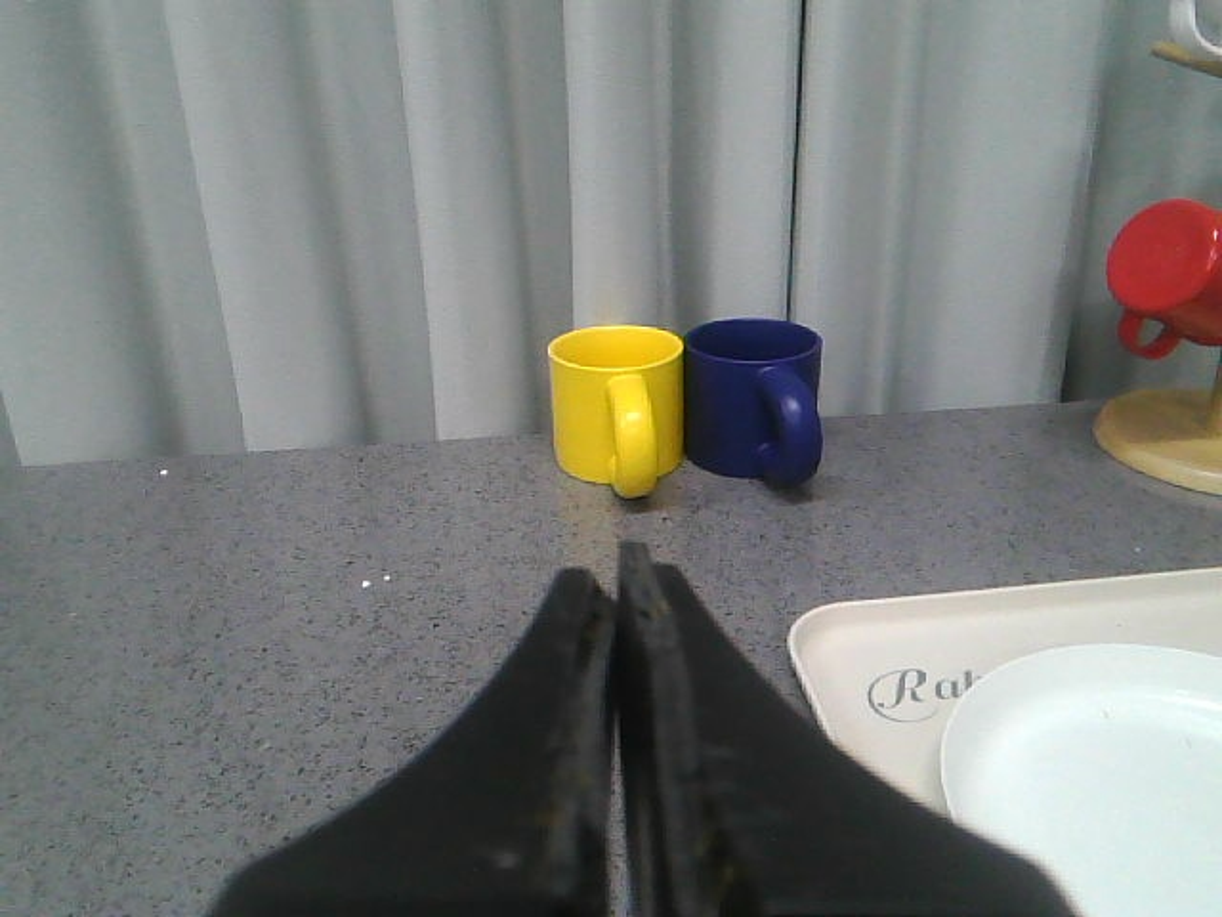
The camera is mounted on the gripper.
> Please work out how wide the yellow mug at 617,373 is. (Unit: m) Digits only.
0.083
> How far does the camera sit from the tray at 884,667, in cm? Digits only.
42.5
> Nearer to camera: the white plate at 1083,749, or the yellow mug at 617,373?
white plate
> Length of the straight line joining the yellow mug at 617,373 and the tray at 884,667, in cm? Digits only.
23.4
